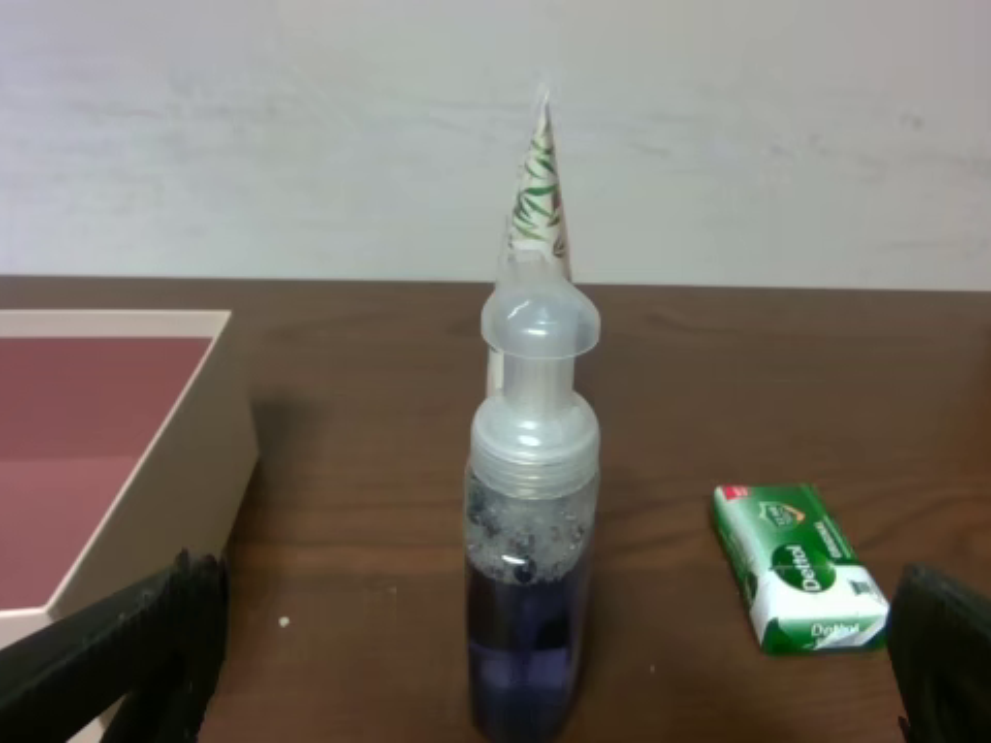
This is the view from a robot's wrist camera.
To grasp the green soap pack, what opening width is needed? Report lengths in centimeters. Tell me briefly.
roughly 5.4 cm
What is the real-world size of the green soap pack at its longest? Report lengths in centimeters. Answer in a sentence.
It comes to about 8.4 cm.
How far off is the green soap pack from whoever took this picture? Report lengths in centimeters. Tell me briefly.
Close to 28.2 cm.
